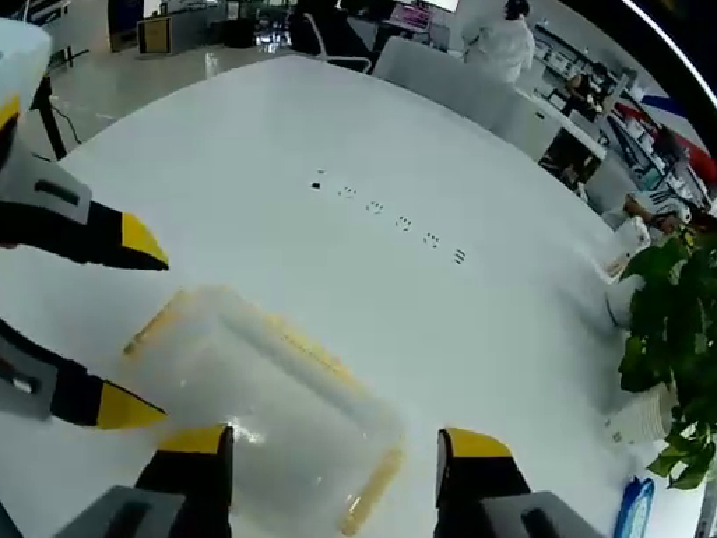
Query: How much farther from the camera is point [271, 45] than point [147, 231]? [millimeters] A rough figure will do.
Result: 3181 millimetres
Query: What's the z-distance of point [288, 213] from the camera? [millimeters] A rough figure will do.
Result: 339 millimetres
Query: If I'm looking through this camera, how far away is point [85, 280]? [millimeters] A rough figure will do.
Result: 220 millimetres
Query: Tell me which of point [488, 176] and point [573, 176] is more distant from the lens.
Result: point [573, 176]
Query: What's the spatial distance between point [499, 299] and point [85, 280]? [millimeters] A rough figure will do.
Result: 497 millimetres
Query: Roughly how far is point [573, 176] from point [488, 176] in the actual scene? [millimeters] A rough figure will do.
Result: 3235 millimetres
